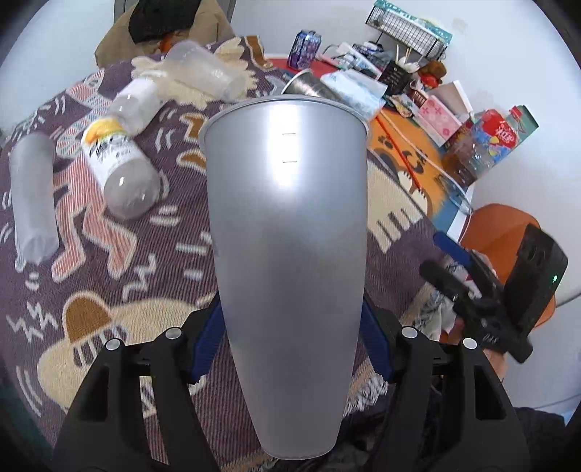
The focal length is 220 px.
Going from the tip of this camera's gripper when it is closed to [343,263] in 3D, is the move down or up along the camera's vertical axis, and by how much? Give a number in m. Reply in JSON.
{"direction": "up", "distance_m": 0.023}

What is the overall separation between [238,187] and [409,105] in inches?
31.15

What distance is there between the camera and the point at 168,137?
255 millimetres

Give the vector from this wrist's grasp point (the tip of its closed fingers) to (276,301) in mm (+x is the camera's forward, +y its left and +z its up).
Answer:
(-55, 5, 11)

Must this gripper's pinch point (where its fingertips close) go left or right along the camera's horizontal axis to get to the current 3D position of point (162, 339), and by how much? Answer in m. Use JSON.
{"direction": "left", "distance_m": 0.046}

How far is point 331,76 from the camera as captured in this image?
0.391 m

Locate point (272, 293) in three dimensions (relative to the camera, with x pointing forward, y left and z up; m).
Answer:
(0.076, 0.006, -0.021)

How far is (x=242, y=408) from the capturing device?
0.508ft

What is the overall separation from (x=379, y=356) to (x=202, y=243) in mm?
193

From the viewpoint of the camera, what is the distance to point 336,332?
0.082m

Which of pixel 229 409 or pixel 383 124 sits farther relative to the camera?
pixel 383 124

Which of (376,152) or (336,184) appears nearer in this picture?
(336,184)

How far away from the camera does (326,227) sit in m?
0.075

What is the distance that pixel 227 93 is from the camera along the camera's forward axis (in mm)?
304

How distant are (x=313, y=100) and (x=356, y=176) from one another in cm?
3.2

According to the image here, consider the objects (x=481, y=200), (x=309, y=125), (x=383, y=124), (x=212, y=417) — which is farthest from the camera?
(x=481, y=200)

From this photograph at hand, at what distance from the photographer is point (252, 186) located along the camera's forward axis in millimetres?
73

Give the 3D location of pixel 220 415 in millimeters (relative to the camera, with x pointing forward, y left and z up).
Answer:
(146, 64, -167)

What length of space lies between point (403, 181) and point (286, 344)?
39.9 cm

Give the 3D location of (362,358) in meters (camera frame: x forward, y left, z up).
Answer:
(0.212, -0.079, -0.140)

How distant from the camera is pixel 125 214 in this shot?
179mm

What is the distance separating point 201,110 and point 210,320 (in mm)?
334

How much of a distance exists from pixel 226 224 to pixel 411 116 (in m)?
0.755

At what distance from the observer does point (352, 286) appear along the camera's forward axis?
0.275 feet

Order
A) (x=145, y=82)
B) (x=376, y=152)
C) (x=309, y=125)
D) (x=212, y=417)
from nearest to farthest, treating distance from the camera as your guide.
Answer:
(x=309, y=125) → (x=212, y=417) → (x=145, y=82) → (x=376, y=152)

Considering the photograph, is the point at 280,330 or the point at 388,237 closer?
the point at 280,330

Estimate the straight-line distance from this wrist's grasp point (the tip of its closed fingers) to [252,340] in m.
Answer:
0.053
